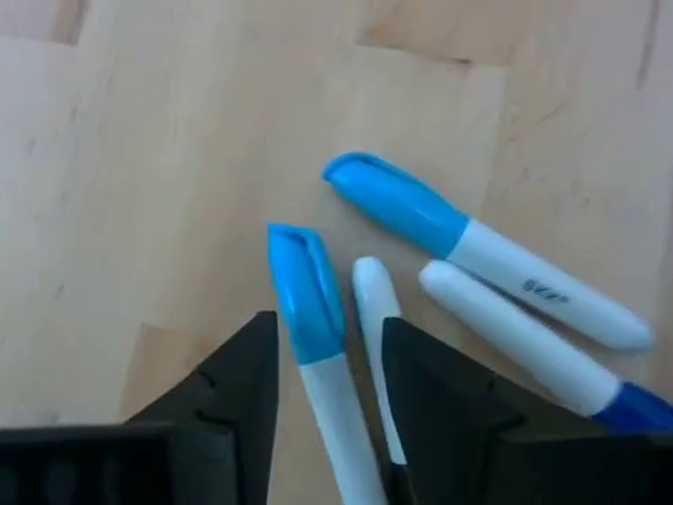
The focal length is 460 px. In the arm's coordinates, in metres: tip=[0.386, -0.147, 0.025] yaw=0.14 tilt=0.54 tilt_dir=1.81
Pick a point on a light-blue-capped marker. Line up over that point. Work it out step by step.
Light-blue-capped marker: pixel (310, 337)
Where the gripper would land: (334, 336)
Gap right in the image ≈ -0.006 m
Gap up in the image ≈ 0.000 m
Image right, in the arm's axes = (cos(yaw), sin(yaw)) = (cos(0.14), sin(0.14)) = (0.990, 0.140)
Image up, in the arm's axes = (-sin(yaw), cos(yaw)) = (-0.140, 0.990)
Move = gap right × image right + gap up × image up = -0.006 × (0.990, 0.140) + 0.000 × (-0.140, 0.990) = (-0.006, -0.001) m
New position = tip + move = (0.386, -0.147) + (-0.006, -0.001) = (0.380, -0.148) m
Distance to move = √((-0.006)² + (-0.001)²) = 0.006 m
Lined up before moving (within 0.02 m)? 0.006 < 0.02, so yes
